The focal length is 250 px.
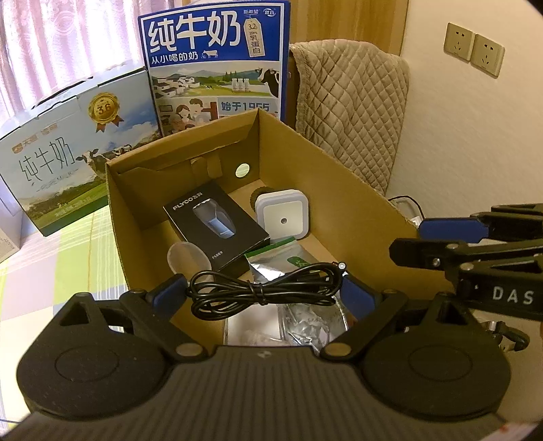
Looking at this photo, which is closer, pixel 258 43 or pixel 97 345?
pixel 97 345

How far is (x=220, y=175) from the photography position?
13.87 inches

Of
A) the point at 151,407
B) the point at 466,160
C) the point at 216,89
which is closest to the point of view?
the point at 151,407

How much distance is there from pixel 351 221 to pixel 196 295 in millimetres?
182

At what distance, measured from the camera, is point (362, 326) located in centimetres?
7.0

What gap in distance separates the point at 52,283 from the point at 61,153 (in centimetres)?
19.5

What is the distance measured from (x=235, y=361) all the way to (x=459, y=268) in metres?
0.104

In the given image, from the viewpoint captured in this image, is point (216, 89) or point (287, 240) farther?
point (216, 89)

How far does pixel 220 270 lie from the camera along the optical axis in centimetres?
25.9

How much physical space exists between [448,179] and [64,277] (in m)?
0.910

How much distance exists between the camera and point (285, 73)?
325 mm

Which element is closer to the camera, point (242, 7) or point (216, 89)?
point (242, 7)

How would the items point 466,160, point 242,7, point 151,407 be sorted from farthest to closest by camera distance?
1. point 466,160
2. point 242,7
3. point 151,407

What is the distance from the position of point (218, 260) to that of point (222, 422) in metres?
0.231

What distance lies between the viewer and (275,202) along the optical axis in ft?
0.991

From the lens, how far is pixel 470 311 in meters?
0.065

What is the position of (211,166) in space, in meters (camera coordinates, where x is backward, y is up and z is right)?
(-0.334, 0.069, -0.072)

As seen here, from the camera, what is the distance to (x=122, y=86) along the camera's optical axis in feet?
0.888

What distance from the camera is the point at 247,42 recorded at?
0.951 ft

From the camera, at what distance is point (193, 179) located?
0.332 metres

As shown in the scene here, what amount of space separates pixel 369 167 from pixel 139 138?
24.92 inches

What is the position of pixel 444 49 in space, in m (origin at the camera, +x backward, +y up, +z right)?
(-0.426, 0.438, 0.471)

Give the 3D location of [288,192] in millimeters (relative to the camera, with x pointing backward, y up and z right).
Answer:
(-307, 30, 29)
